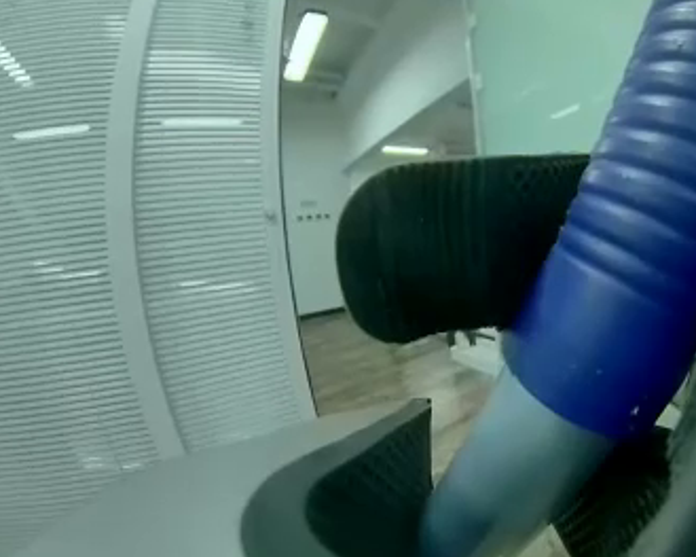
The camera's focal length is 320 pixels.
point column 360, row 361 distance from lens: 123.2 inches
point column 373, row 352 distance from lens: 130.7 inches
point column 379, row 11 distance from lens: 118.1 inches
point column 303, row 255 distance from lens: 196.8 inches
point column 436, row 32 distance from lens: 87.4 inches
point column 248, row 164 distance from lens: 41.8 inches
